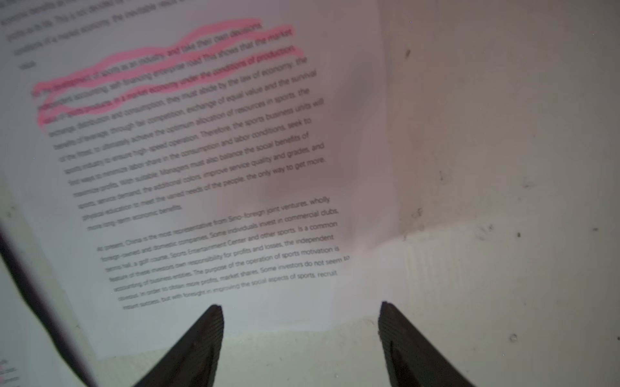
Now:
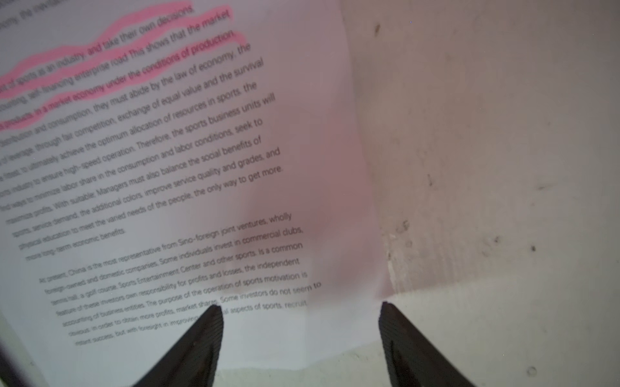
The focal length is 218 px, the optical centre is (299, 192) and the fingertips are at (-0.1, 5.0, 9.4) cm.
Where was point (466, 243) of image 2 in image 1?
[466, 228]
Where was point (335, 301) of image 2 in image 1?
[360, 272]
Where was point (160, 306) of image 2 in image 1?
[206, 274]
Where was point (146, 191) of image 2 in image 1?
[204, 173]
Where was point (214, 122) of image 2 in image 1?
[270, 118]
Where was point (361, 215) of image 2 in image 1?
[385, 201]
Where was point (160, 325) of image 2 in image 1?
[203, 292]
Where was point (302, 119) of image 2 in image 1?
[344, 120]
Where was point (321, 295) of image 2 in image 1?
[350, 266]
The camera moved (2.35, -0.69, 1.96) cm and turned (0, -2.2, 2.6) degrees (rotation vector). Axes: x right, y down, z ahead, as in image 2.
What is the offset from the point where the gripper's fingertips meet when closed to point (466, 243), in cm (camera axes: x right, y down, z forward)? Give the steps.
Same point in image 1: (466, 228)
Lens distortion: small
With the camera's turn undone = (466, 228) rotated by (0, 2.2, -2.6) degrees = (481, 221)
Disparity in y = 221 - 243 = -22 px
Pixels from centre = 221 - 192 = 29 px
Depth = (focal length * move down - pixels from centre * move ahead) / disparity = (218 * (-0.69) - 29 * 1.96) / (-22) = (-150.42 - 56.84) / (-22) = -207.26 / (-22) = 9.4 cm
Right of the camera = (x - centre x) * depth / focal length = (466 - 299) * 9.4 / 218 = 7.2 cm
Down from the camera = (y - centre y) * depth / focal length = (243 - 192) * 9.4 / 218 = 2.2 cm
Offset = (right, down, depth) - fingertips = (7.2, 2.2, 9.4) - (-0.1, 5.0, 9.4) = (7.3, -2.8, 0.0) cm
If I closed now, would that point be between the fingertips? no
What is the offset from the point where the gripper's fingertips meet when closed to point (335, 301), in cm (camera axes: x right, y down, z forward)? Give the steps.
Same point in image 1: (360, 272)
Lens distortion: small
With the camera's turn undone = (360, 272) rotated by (0, 2.2, -2.6) degrees = (373, 270)
Disparity in x = 373 - 335 = 38 px
Pixels from centre = 373 - 299 = 74 px
Depth = (focal length * move right - pixels from centre * move ahead) / disparity = (218 * 2.35 - 74 * 1.96) / 38 = (512.3 - 145.04) / 38 = 367.26 / 38 = 9.7 cm
Right of the camera ~ 1.6 cm
Down from the camera ~ 4.5 cm
Offset = (right, down, depth) - fingertips = (1.6, 4.5, 9.7) - (-0.1, 5.0, 9.4) = (1.7, -0.5, 0.3) cm
If I closed now, would that point be between the fingertips? yes
